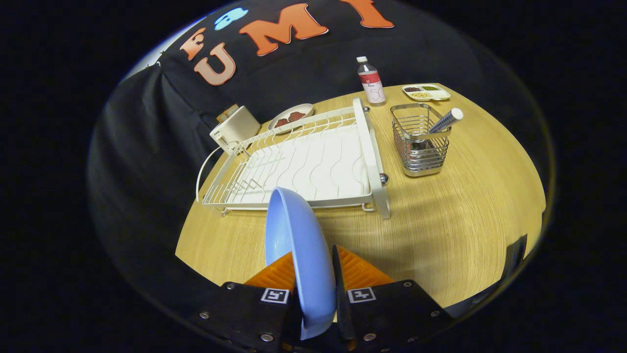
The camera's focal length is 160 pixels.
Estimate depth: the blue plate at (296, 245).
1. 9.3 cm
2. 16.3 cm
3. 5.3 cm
1. 9.3 cm
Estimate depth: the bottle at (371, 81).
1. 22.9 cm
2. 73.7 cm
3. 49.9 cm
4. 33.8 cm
4. 33.8 cm
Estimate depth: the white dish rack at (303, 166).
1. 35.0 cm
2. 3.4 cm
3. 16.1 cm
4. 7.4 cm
1. 35.0 cm
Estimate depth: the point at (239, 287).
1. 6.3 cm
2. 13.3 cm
1. 6.3 cm
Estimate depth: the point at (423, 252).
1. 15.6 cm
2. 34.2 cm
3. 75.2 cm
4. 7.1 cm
1. 15.6 cm
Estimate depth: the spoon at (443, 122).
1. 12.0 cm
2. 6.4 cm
1. 12.0 cm
